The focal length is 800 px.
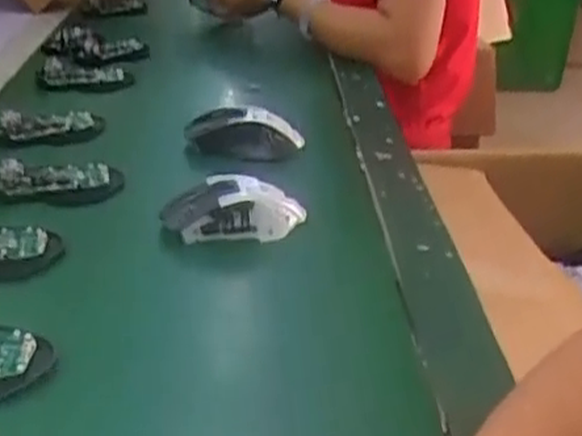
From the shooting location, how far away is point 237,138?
0.781 meters

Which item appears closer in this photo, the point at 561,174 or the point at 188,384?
the point at 188,384

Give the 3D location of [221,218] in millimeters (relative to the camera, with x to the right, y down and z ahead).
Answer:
(-55, 1, 628)

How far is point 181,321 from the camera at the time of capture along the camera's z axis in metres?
0.636

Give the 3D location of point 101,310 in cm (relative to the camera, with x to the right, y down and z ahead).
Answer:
(-14.7, 7.2, 61.9)

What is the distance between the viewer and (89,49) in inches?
42.34

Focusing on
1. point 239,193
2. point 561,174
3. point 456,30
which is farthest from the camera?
point 456,30

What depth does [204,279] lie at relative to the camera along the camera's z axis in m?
0.618

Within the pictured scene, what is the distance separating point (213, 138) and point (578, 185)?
1.514 feet

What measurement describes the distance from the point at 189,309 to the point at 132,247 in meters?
0.067

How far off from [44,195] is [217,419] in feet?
0.813

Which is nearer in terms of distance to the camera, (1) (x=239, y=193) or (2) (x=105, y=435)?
(1) (x=239, y=193)

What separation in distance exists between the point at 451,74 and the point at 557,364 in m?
0.852

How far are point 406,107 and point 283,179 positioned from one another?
44.8cm

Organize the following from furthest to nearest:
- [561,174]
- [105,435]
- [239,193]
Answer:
[561,174] → [105,435] → [239,193]

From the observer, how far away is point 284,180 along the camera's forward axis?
30.09 inches

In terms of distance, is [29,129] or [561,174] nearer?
[29,129]

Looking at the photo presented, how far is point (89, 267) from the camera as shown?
60.5 centimetres

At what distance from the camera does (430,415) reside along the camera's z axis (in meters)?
0.765

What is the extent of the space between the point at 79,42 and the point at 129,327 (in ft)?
1.921

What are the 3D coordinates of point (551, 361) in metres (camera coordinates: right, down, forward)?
(0.124, 0.069, 0.395)

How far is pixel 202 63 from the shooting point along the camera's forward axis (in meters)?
1.148

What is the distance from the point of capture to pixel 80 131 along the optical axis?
82.3 cm
